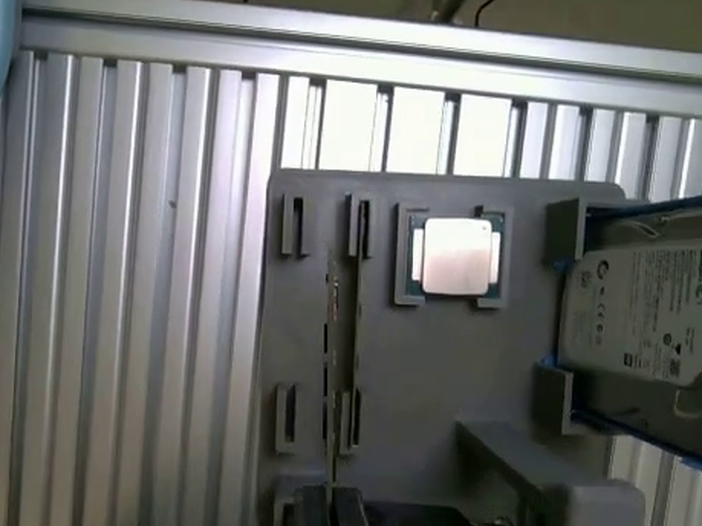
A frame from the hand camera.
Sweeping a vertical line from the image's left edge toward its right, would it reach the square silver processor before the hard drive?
yes
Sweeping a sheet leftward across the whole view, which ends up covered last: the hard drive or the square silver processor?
the square silver processor
